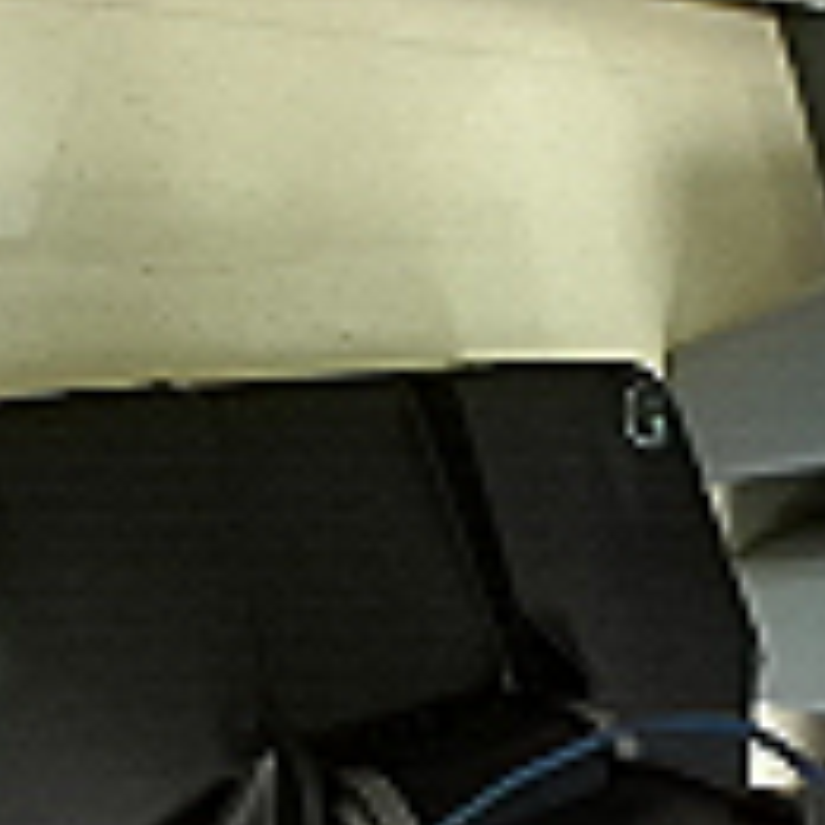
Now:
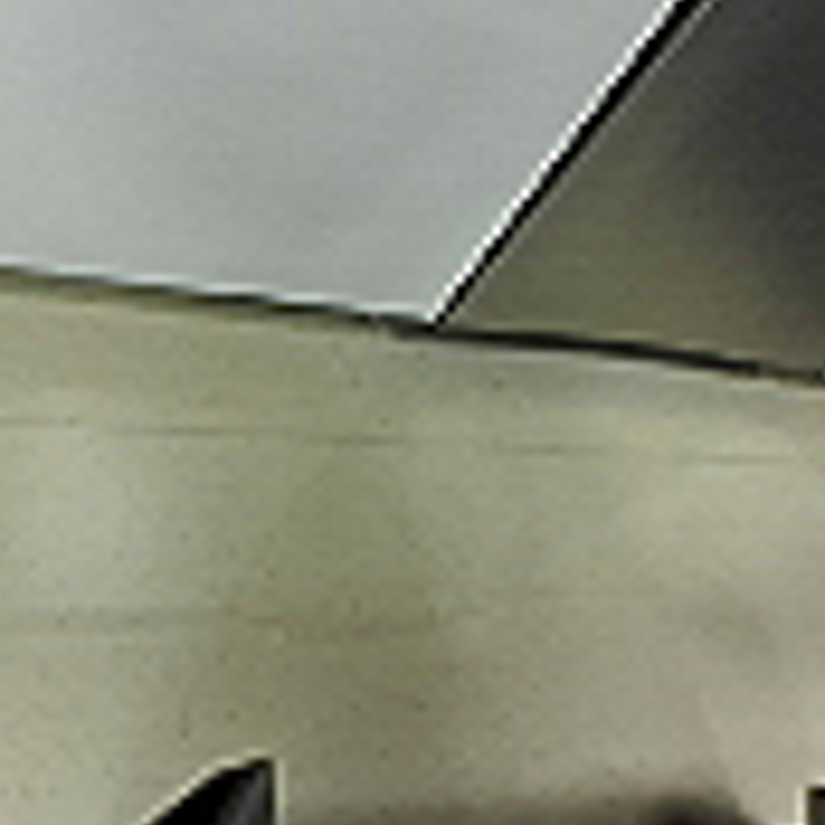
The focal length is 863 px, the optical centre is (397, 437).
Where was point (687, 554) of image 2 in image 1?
[452, 149]
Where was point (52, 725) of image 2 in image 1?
out of view
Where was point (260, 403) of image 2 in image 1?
out of view
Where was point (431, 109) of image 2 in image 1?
out of view
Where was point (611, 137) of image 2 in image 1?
out of view
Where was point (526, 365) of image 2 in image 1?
out of view
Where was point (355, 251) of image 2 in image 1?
out of view
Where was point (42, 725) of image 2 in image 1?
out of view
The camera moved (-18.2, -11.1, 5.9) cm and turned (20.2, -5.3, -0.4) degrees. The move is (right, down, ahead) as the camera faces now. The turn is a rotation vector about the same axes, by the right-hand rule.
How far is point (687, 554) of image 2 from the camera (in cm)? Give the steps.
Same point in image 1: (452, 149)
Lens distortion: small
Corrected for the turn = (452, 149) rotated by (-20.2, 5.3, 0.4) degrees = (530, 463)
Shift in x = 530 - 687 = -157 px
Pixels from centre = 530 - 397 = 133 px
Depth = (focal length · move right - pixels from centre · move ahead) / shift = (863 · (-18.2) - 133 · 5.9) / (-157) = (-15706.6 - 784.7) / (-157) = -16491.3 / (-157) = 105.0 cm
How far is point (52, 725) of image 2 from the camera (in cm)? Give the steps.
Same point in image 1: out of view, so can't triangulate
Depth ≈ 67.1 cm
